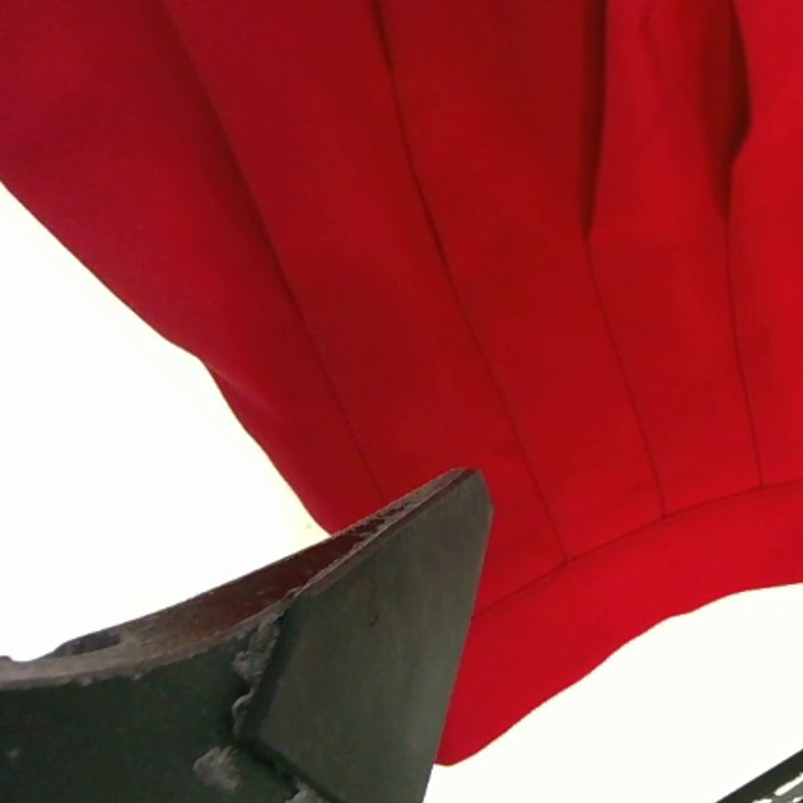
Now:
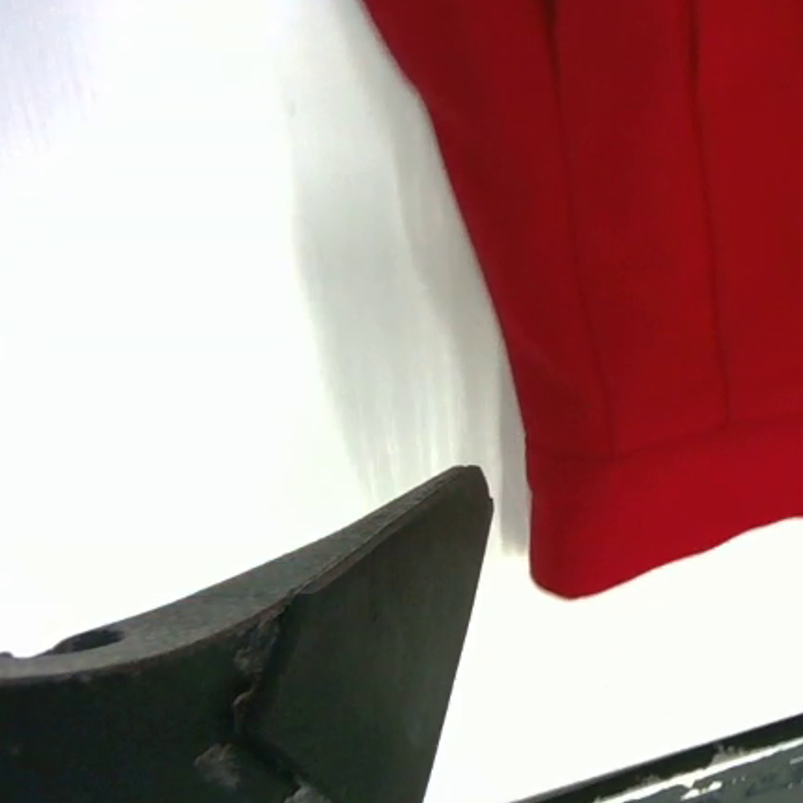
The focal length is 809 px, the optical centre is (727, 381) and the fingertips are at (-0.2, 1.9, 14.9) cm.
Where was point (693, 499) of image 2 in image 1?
[554, 636]
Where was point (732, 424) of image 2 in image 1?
[573, 558]
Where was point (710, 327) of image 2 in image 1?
[523, 480]
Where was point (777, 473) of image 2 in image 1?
[635, 586]
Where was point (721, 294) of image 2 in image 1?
[527, 446]
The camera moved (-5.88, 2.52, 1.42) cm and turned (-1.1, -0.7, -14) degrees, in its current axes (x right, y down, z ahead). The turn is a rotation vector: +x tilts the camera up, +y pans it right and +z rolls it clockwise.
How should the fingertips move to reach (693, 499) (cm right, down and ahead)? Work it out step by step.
Same point in image 1: (554, 636)
Lens distortion: small
Without the rotation = (554, 636) rotated by (1.1, 0.7, 14) degrees = (511, 571)
Shift in x = 511 − 693 = -182 px
Pixels from centre = 511 − 727 = -216 px
Depth = (focal length × move right − pixels from centre × move ahead) / shift = (809 × (-5.88) − (-216) × 1.42) / (-182) = (-4756.92 − (-306.72)) / (-182) = -4450.2 / (-182) = 24.5 cm
Right of the camera = (x − centre x) × depth / focal length = (693 − 727) × 24.5 / 809 = -1.0 cm
Down from the camera = (y − centre y) × depth / focal length = (499 − 381) × 24.5 / 809 = 3.6 cm
From the fingertips = (right, down, depth) − fingertips = (-1.0, 3.6, 24.5) − (-0.2, 1.9, 14.9) = (-0.8, 1.7, 9.6) cm
If I closed now, would that point be between the fingertips? no
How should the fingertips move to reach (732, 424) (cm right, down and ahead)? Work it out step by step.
Same point in image 1: (573, 558)
Lens distortion: small
Without the rotation = (573, 558) rotated by (1.1, 0.7, 14) degrees = (548, 501)
Shift in x = 548 − 732 = -184 px
Pixels from centre = 548 − 727 = -179 px
Depth = (focal length × move right − pixels from centre × move ahead) / shift = (809 × (-5.88) − (-179) × 1.42) / (-184) = (-4756.92 − (-254.18)) / (-184) = -4502.74 / (-184) = 24.5 cm
Right of the camera = (x − centre x) × depth / focal length = (732 − 727) × 24.5 / 809 = 0.2 cm
Down from the camera = (y − centre y) × depth / focal length = (424 − 381) × 24.5 / 809 = 1.3 cm
From the fingertips = (right, down, depth) − fingertips = (0.2, 1.3, 24.5) − (-0.2, 1.9, 14.9) = (0.4, -0.6, 9.6) cm
If I closed now, would that point be between the fingertips? no
